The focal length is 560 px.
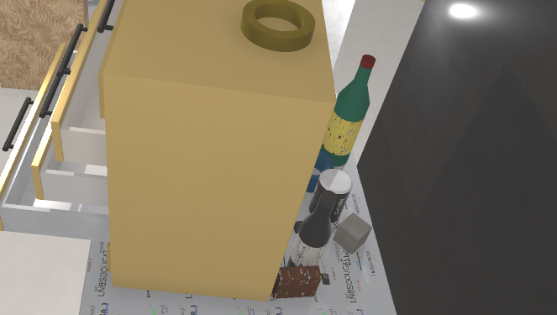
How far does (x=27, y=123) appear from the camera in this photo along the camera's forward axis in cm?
104.2

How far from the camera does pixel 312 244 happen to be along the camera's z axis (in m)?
1.058

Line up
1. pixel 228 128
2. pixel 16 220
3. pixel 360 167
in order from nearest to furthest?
pixel 228 128 < pixel 16 220 < pixel 360 167

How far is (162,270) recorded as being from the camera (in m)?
1.013

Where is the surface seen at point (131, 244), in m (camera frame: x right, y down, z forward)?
(-0.256, 0.151, 0.956)

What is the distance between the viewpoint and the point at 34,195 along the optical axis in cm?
102.3

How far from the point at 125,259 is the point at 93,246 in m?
0.153

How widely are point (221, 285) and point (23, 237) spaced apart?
108.4cm

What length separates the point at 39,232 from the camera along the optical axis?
3.164 ft

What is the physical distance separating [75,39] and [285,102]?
18.45 inches

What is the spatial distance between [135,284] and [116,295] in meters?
0.041

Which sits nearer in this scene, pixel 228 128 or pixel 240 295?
pixel 228 128

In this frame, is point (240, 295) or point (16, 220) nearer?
point (16, 220)

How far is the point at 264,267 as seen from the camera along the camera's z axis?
1.012 metres

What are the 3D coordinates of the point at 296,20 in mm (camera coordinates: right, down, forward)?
(28, -210, 862)

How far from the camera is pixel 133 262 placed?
3.263 feet

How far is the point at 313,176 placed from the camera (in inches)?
51.05
